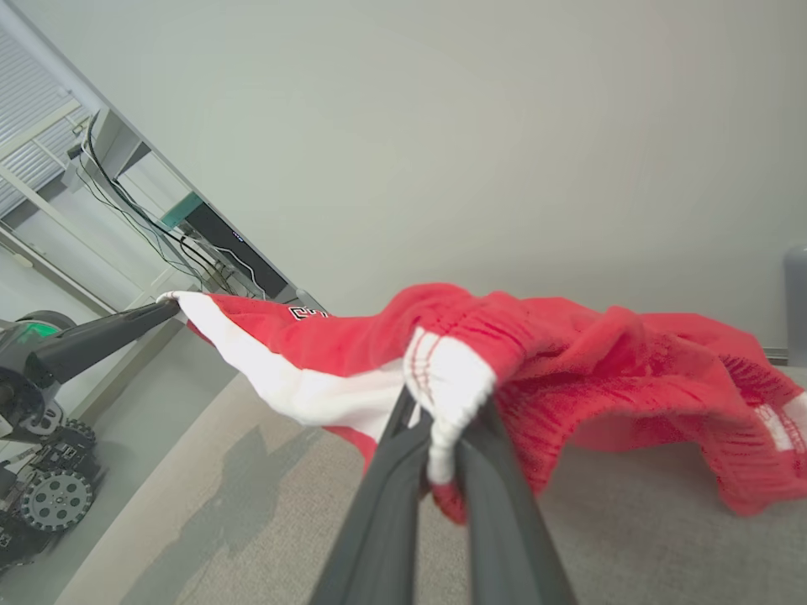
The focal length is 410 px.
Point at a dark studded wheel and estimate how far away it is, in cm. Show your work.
Pixel: (57, 498)
Opposite edges: (42, 530), (72, 470)
Apparent size = √((72 - 42)² + (530 - 470)²) = 67 px
Real size ≈ 18.5 cm
Depth = focal length × real size / apparent size = 410 × 18.5 / 67 = 113.2 cm
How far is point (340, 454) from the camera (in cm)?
33.8
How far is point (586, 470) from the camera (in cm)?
21.7
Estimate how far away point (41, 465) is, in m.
1.250
